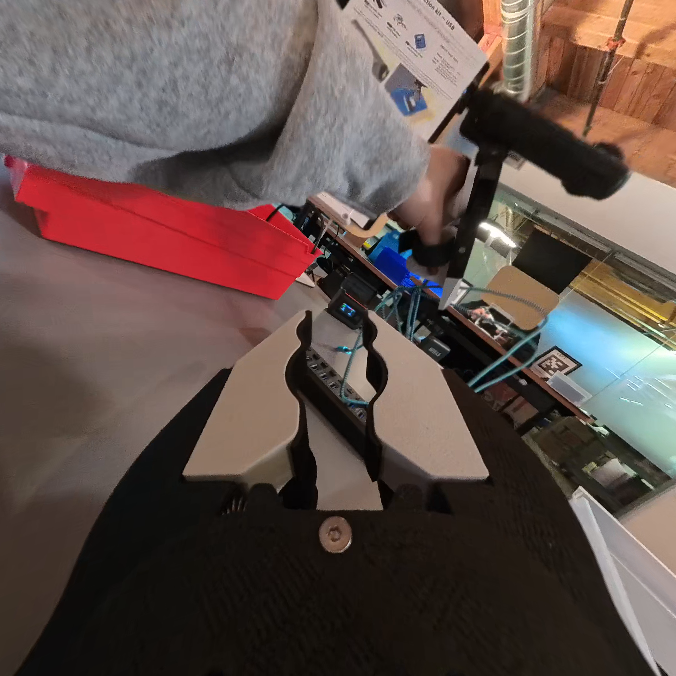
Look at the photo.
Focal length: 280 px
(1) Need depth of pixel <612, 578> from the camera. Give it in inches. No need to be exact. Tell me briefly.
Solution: Pixel <612, 578> has a depth from the camera of 6 in.
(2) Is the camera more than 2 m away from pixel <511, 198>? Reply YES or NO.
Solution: YES
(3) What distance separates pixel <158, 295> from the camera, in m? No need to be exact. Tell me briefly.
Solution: In camera coordinates, pixel <158, 295> has a depth of 0.27 m.
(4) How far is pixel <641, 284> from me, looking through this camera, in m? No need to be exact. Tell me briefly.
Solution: In camera coordinates, pixel <641, 284> has a depth of 3.03 m.
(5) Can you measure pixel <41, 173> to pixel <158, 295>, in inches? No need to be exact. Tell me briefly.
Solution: Between pixel <41, 173> and pixel <158, 295>, the distance is 4 in.
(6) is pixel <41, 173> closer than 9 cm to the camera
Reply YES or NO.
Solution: NO
